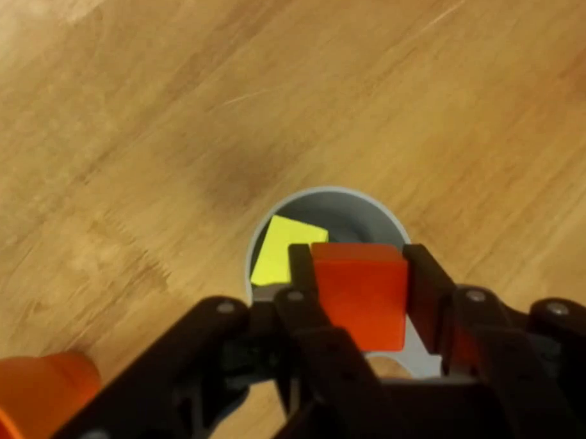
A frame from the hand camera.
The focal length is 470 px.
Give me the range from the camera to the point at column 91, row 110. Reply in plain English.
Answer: Maybe 275 mm.
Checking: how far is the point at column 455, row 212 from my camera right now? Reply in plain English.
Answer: That's 304 mm.
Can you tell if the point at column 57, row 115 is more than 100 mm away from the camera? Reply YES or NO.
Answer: YES.
